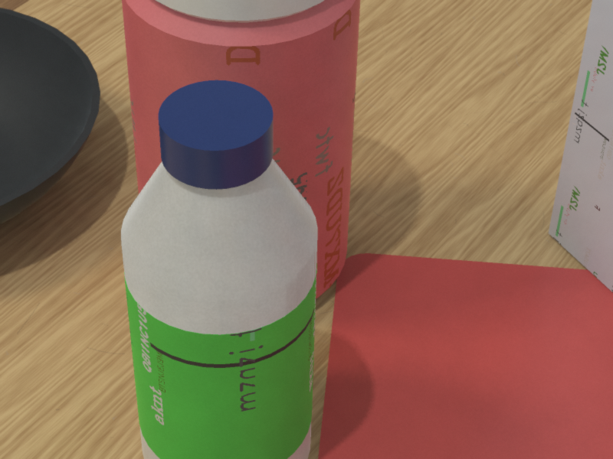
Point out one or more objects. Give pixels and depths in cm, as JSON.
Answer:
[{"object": "bottle", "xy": [221, 285], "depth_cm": 36.2}]

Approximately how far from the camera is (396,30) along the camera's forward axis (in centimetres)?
62.2

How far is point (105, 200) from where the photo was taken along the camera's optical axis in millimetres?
532

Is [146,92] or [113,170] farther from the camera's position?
[113,170]

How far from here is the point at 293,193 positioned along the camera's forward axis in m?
0.375

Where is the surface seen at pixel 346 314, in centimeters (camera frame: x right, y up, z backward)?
(1.4, -3.1, -48.8)

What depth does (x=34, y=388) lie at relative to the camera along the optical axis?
0.461 metres

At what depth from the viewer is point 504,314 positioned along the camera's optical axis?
490mm

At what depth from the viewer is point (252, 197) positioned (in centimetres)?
35.9

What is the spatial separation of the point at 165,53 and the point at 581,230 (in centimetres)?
17.9

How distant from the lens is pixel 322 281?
1.584ft

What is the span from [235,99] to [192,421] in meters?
0.099

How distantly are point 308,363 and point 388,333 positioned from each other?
0.081 metres

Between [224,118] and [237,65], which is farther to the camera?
[237,65]

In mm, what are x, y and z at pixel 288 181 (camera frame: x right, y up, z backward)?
(-5, 13, -377)

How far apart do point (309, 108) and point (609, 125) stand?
0.111 m

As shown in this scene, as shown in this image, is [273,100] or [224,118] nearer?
[224,118]

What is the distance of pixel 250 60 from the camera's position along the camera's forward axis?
0.403m
